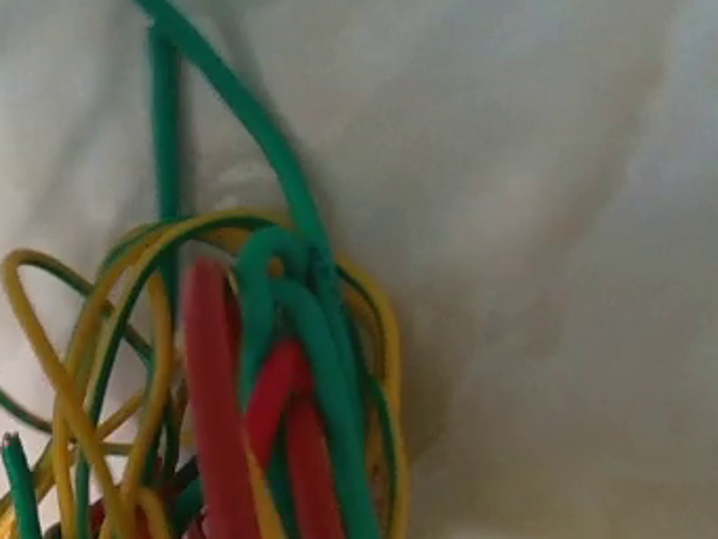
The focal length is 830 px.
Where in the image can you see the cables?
(243,417)

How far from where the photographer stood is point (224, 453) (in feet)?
0.219

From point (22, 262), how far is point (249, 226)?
0.126 feet

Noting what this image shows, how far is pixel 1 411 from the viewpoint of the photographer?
13.0cm

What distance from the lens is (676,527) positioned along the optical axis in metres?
0.088

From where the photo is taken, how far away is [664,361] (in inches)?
3.27

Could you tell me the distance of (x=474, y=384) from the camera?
0.092 metres

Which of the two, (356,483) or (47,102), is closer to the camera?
(356,483)

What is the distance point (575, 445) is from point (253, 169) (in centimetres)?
4.6

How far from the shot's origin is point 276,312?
80mm

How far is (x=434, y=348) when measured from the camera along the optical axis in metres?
0.093

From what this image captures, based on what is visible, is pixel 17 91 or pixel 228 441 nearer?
pixel 228 441

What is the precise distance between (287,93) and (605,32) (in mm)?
32

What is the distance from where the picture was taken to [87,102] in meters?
0.101

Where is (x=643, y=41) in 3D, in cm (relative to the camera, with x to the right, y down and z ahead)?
(2.4, -1.9, 7.5)

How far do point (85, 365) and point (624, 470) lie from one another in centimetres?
6.4

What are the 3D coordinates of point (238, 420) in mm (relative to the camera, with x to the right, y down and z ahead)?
(-10, 13, 69)
